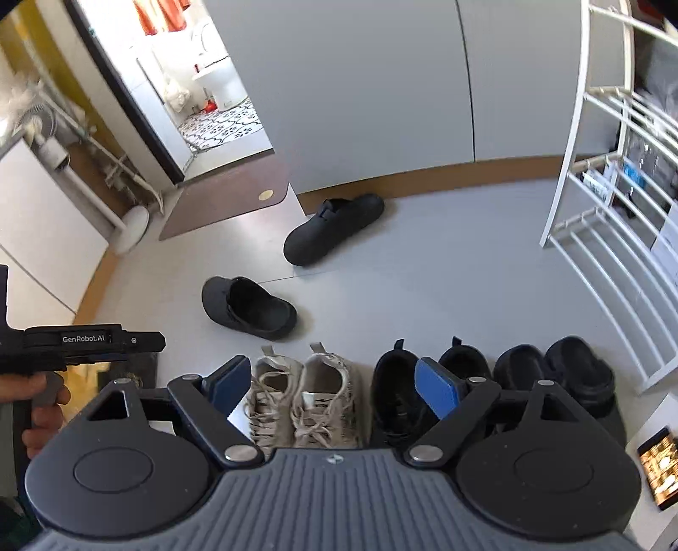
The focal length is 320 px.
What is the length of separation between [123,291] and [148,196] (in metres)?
0.586

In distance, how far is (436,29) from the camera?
1.499 feet

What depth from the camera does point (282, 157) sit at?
0.745m

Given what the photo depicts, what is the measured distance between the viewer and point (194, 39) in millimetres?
1811

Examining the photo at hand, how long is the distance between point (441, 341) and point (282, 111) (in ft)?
2.005

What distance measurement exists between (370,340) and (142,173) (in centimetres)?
138.8

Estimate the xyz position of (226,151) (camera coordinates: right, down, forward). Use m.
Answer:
(-0.560, -0.687, 1.414)

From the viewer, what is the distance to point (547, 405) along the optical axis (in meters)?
0.075

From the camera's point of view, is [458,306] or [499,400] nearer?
[499,400]

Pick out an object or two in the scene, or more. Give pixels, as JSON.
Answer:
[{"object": "phone", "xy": [660, 471]}, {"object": "white wire rack", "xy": [614, 254]}]

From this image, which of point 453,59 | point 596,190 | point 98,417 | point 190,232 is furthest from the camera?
point 190,232

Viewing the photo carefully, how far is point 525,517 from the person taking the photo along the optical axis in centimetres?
3.6

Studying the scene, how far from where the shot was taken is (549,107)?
0.555m

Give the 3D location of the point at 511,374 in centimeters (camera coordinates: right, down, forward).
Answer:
(28.9, 14.5, 45.0)

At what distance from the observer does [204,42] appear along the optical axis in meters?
1.843

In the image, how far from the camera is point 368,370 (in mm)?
599

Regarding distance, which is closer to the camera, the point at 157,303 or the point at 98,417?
the point at 98,417

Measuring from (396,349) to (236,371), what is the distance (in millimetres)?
413
